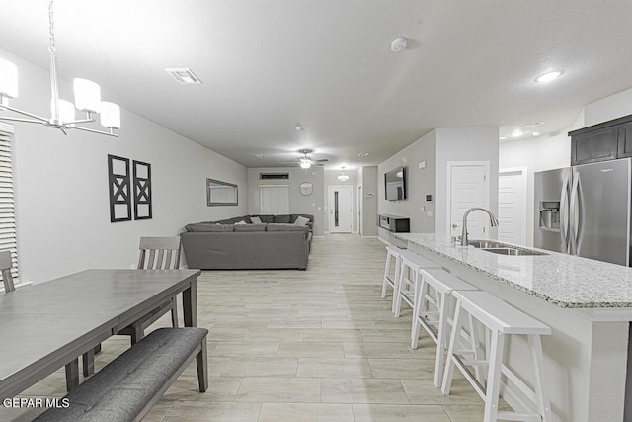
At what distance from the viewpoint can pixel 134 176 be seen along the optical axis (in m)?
4.10

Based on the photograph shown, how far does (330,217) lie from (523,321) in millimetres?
10359

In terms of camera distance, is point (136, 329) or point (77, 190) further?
point (77, 190)

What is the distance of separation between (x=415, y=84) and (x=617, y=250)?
2.91 metres

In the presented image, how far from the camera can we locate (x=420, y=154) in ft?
19.5

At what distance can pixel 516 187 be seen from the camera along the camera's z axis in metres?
6.41

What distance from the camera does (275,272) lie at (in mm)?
5191

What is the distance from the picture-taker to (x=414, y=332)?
244 centimetres

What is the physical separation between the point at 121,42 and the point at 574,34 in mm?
3586

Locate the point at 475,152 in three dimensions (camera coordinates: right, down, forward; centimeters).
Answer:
(291, -106, 514)

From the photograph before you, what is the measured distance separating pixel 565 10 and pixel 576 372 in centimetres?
228

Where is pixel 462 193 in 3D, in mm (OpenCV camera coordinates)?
(2692, -326, 5172)

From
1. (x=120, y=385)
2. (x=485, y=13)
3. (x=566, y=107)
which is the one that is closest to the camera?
(x=120, y=385)

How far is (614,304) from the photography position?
1.11 m

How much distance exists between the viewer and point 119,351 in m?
2.44

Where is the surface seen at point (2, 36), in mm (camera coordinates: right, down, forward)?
(-2436, -1358, 2189)

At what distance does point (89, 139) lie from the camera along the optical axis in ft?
10.9

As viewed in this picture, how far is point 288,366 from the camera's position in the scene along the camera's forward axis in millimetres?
2201

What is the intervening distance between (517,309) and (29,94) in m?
4.31

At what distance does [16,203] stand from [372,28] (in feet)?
11.2

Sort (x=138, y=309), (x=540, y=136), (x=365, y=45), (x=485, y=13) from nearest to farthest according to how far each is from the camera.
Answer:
(x=138, y=309)
(x=485, y=13)
(x=365, y=45)
(x=540, y=136)

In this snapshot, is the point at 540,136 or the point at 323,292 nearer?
the point at 323,292

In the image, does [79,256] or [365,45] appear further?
[79,256]
